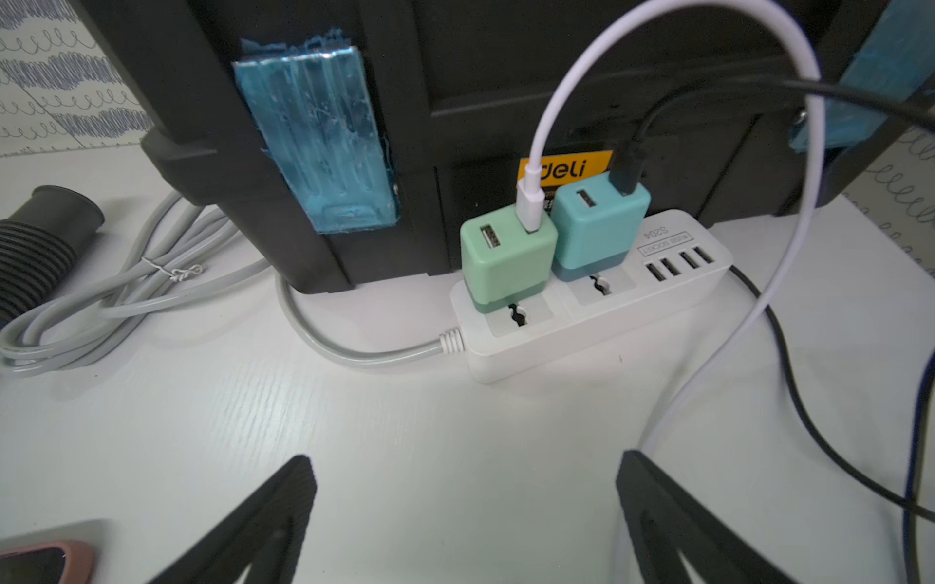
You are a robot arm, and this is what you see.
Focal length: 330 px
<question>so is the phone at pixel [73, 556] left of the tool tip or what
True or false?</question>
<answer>True</answer>
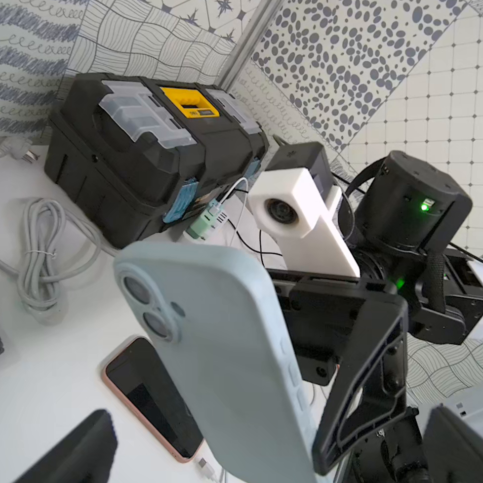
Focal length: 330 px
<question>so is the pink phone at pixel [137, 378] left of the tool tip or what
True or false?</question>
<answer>True</answer>
